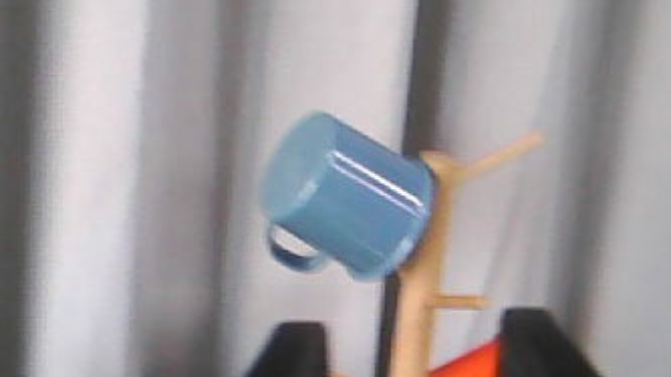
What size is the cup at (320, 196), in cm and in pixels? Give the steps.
True size ≈ 9.3 cm
Edge pixels: (266, 168), (414, 246)
Apparent size = √((414 - 266)² + (246 - 168)²) = 167 px
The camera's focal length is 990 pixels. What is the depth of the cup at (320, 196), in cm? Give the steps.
Distance from the camera = focal length · true size / apparent size = 990 · 9.3 / 167 = 55.1 cm
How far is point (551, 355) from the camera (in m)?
0.101
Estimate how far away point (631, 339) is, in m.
0.836
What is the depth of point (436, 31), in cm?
70.3
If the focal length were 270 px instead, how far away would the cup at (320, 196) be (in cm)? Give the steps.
Distance from the camera = focal length · true size / apparent size = 270 · 9.3 / 167 = 15.0 cm
